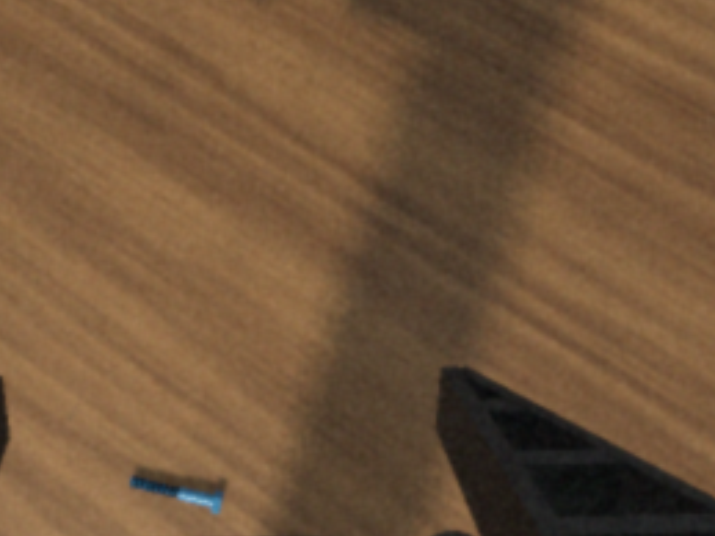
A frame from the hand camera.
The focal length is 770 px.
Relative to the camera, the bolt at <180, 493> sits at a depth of 25.2 cm.
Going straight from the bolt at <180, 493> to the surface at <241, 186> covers 10.7 cm.
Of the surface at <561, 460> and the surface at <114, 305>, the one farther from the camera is the surface at <114, 305>.
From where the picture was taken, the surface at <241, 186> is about 27.5 cm away.
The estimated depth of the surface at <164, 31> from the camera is 28.0 cm.
